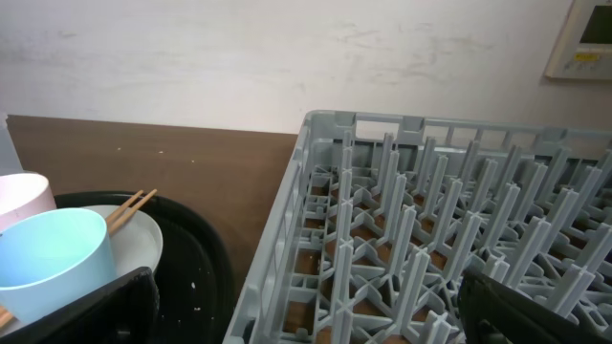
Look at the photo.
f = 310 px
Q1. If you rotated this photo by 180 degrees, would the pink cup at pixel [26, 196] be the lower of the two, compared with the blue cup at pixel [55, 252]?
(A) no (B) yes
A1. B

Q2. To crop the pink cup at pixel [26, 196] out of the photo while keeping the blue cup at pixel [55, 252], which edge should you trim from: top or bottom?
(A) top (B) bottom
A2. A

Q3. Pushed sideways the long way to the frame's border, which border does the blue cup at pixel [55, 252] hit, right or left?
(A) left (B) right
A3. B

